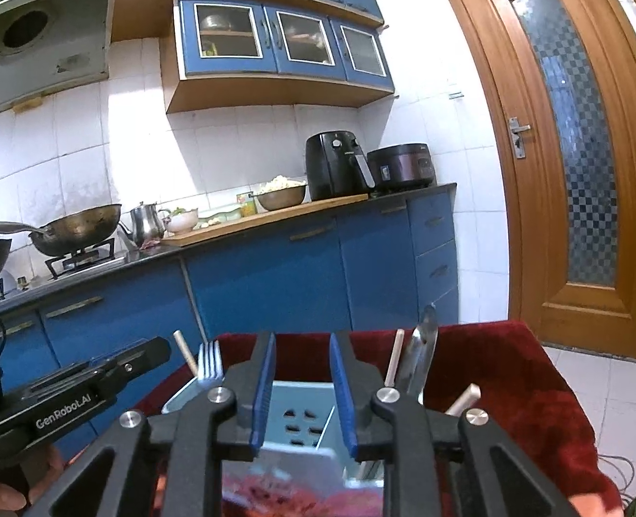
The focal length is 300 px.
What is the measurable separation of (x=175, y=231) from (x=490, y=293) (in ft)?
4.642

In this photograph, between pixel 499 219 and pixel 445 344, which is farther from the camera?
pixel 499 219

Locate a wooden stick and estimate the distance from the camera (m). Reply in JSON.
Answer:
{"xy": [182, 348], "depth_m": 0.239}

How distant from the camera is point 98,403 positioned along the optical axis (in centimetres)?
9.8

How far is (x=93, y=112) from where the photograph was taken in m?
0.817

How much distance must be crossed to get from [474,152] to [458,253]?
1.703 feet

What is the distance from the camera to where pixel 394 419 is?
6.8 centimetres

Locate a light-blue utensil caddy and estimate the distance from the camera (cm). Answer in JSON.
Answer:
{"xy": [299, 404], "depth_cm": 21.6}

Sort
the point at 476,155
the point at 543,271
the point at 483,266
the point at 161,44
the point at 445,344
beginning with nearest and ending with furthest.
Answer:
the point at 445,344 → the point at 161,44 → the point at 543,271 → the point at 476,155 → the point at 483,266

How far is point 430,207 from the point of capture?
123.2cm

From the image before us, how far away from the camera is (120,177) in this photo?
92.4 centimetres

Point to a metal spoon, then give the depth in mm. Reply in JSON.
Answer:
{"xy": [423, 343], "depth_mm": 170}

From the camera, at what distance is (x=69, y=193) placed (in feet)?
2.628

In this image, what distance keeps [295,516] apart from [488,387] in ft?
0.797

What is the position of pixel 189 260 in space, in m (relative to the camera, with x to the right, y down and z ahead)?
(-0.298, 0.003, 0.648)

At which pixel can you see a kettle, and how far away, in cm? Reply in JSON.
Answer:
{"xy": [147, 219], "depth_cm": 91.9}

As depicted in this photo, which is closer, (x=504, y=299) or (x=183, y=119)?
(x=183, y=119)

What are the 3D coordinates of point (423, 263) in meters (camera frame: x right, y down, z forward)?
(0.448, 0.021, 1.216)

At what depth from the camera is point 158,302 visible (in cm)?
60.6

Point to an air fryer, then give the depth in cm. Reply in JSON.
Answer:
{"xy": [333, 164], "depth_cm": 113.8}

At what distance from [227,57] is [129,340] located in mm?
950

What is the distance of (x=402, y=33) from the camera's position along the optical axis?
1.203 metres

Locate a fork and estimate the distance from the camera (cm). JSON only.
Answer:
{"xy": [209, 358], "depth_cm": 24.4}
